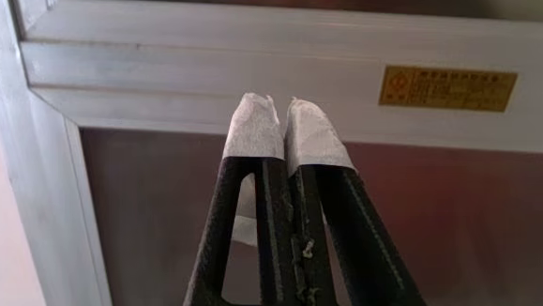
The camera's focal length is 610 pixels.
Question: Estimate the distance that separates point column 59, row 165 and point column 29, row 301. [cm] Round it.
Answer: 59

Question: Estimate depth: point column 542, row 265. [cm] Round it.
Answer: 55

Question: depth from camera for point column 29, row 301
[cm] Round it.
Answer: 99

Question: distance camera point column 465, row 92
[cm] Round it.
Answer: 44

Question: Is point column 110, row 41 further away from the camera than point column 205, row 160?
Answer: No

